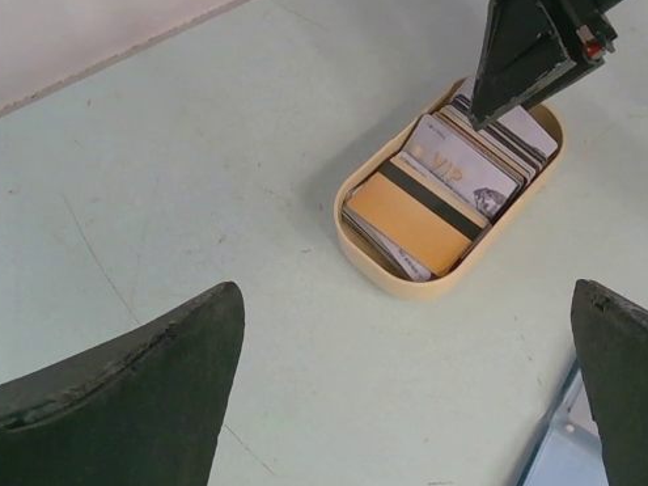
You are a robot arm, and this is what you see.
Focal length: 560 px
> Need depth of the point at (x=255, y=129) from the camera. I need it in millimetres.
469
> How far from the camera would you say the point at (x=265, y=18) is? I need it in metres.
0.518
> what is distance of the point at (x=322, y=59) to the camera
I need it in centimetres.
49.6
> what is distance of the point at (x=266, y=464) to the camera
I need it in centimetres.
36.5
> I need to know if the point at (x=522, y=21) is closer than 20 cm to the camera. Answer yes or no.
no
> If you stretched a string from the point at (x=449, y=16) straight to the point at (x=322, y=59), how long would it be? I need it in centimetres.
12.9
